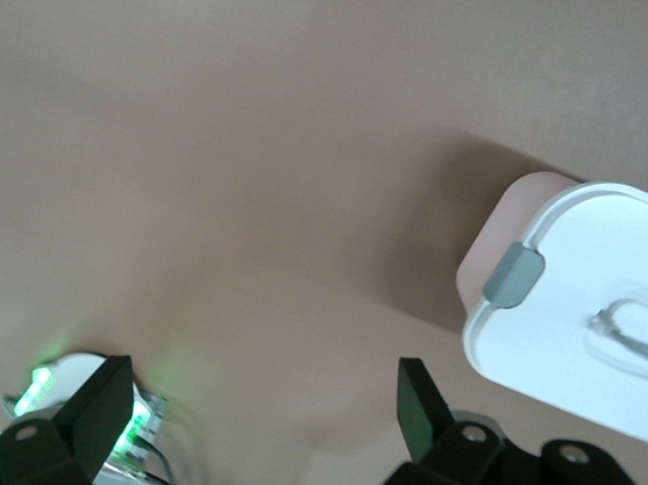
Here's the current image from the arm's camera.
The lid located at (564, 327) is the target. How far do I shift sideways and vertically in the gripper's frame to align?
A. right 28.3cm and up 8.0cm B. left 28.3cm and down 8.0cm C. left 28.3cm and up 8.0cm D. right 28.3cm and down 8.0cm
D

